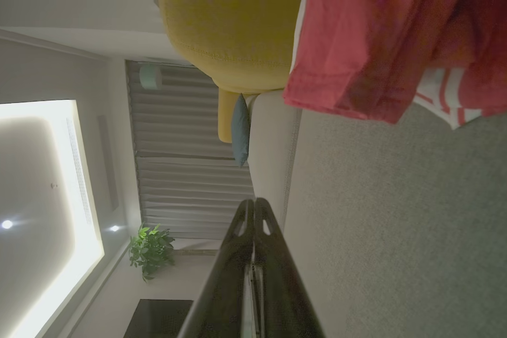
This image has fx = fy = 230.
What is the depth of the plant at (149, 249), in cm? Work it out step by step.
Real span ≈ 70.7 cm
Endpoints: (130, 263), (169, 235)
Apparent span = √((169 - 130)² + (263 - 235)²) = 48 px
Depth = focal length · real span / apparent span = 230 · 70.7 / 48 = 338.8 cm
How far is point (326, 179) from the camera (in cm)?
27.0
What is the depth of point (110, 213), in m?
3.749
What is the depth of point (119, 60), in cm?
329.7
